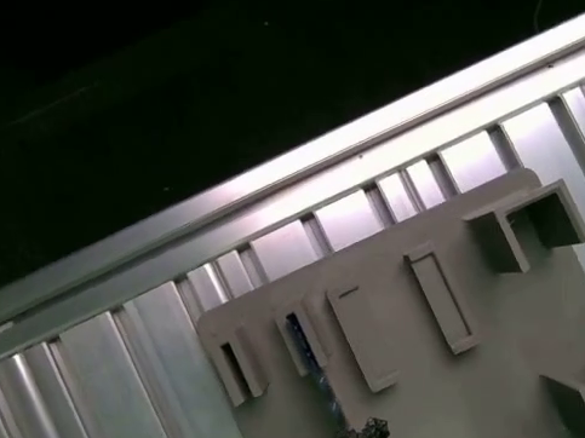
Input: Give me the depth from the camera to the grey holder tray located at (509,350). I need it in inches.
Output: Roughly 10 in from the viewpoint.
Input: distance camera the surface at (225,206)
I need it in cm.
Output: Around 27 cm.
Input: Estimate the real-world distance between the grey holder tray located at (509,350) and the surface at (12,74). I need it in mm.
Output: Around 1231 mm, point to point.
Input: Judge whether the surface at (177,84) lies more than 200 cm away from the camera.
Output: no
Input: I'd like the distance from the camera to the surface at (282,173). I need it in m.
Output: 0.27 m from the camera.
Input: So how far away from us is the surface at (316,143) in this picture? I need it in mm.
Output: Depth: 275 mm.
